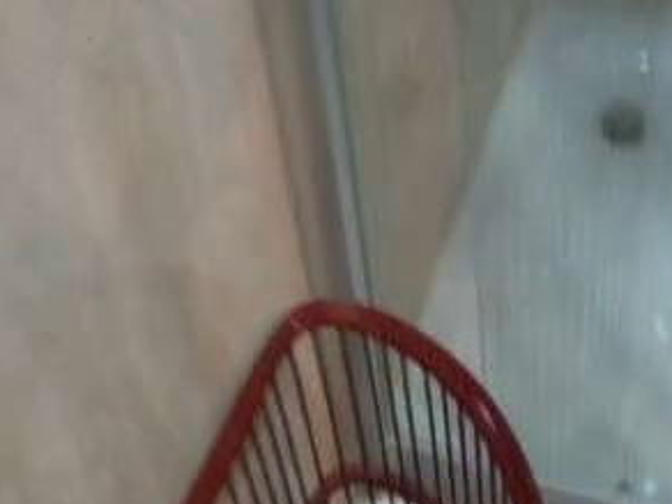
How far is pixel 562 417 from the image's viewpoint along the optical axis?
0.63 meters

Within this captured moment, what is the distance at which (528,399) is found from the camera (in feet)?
2.10

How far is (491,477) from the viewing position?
0.55 meters

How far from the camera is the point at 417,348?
0.51 meters
